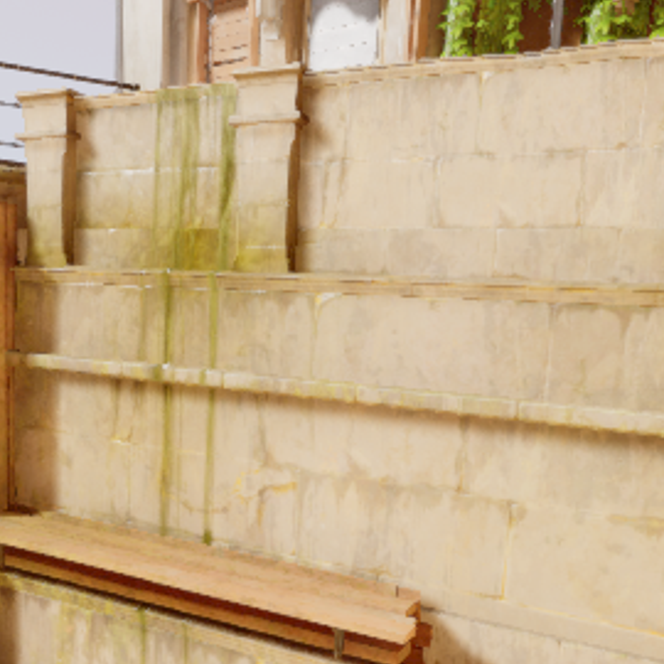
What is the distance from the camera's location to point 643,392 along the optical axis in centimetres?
513

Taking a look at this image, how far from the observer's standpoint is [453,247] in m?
5.86

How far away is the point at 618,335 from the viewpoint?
17.1 feet

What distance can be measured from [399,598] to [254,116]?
3.88 meters

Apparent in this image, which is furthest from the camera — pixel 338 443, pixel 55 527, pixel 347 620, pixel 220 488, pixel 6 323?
pixel 6 323

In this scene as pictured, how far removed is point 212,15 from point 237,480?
30.2ft

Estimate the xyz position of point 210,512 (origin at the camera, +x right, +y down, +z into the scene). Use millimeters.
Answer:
(-1056, 1595, 6672)

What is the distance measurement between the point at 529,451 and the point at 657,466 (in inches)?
32.9

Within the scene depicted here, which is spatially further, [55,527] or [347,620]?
[55,527]

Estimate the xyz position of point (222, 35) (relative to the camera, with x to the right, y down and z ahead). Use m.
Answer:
(-1.71, -4.51, 13.22)

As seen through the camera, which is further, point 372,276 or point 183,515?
point 183,515

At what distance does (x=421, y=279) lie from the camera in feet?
19.1

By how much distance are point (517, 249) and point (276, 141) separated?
6.87 ft

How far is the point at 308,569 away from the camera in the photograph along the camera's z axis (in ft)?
20.0

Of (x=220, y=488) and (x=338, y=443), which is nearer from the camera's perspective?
(x=338, y=443)

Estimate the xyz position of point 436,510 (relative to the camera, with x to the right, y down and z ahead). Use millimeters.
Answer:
(783, 1354, 5741)

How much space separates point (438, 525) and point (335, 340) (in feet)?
5.31

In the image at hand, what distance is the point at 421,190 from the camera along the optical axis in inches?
235

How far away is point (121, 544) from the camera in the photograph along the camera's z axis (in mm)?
6666

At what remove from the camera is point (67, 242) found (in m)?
7.47

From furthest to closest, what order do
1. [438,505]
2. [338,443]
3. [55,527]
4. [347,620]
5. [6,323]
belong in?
[6,323] > [55,527] > [338,443] > [438,505] > [347,620]

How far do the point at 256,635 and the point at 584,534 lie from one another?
2757mm

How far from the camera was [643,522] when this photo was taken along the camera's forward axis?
16.7 ft
